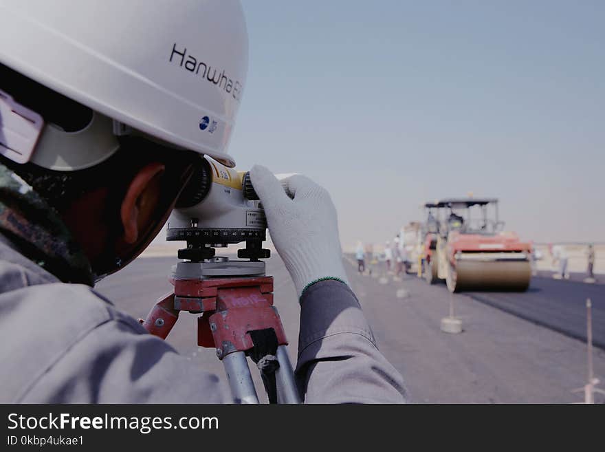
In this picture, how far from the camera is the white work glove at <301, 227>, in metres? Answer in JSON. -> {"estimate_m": 1.093}
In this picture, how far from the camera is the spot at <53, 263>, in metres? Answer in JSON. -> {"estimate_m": 0.727}
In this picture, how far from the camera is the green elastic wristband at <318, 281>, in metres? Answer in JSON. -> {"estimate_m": 1.005}
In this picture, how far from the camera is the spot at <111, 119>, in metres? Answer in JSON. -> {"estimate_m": 0.829}
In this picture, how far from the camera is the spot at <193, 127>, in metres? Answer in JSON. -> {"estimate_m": 0.926}
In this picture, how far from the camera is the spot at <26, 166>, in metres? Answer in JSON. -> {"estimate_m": 0.748}
